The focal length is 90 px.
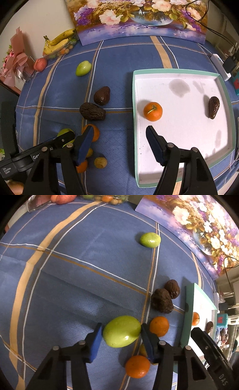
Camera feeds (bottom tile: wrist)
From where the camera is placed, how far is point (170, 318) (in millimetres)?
167

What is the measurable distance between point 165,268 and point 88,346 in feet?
0.679

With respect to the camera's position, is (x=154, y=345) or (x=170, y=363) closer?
(x=170, y=363)

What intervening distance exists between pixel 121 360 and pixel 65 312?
4.45 inches

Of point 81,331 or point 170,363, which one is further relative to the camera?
point 81,331

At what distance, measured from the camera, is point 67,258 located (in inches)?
4.73

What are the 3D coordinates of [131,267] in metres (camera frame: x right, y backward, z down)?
(0.020, -0.155, -0.059)

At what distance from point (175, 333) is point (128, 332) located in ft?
0.444

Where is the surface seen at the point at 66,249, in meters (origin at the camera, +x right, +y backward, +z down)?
(-0.095, -0.121, -0.088)

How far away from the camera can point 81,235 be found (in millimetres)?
133

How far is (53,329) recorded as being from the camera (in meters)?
0.101

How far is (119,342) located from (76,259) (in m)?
0.137

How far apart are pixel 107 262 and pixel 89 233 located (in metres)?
0.079

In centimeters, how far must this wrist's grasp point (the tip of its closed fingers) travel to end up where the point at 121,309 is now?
2.3

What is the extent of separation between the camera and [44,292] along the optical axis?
0.103 metres

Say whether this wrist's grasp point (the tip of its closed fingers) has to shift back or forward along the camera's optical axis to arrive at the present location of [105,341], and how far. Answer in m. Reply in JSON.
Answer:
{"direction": "back", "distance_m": 0.023}

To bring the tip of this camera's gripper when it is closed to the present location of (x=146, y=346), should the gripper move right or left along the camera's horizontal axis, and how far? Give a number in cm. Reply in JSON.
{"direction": "right", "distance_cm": 2.8}

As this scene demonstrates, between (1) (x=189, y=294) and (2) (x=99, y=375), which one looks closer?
(2) (x=99, y=375)

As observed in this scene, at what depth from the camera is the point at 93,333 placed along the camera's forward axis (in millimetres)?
93

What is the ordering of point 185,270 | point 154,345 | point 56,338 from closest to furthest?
1. point 154,345
2. point 56,338
3. point 185,270

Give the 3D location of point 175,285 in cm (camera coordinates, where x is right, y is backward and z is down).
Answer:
(10.6, -15.3, -2.8)

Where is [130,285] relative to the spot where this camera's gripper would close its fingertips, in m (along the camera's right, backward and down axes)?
(0.016, -0.018, -0.059)

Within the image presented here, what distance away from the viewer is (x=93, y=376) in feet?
0.345

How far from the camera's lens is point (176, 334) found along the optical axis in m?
0.169

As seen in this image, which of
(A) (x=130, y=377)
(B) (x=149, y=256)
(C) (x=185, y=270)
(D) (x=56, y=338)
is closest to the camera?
(D) (x=56, y=338)

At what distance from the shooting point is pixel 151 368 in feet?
0.454

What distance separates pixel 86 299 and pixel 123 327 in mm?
65
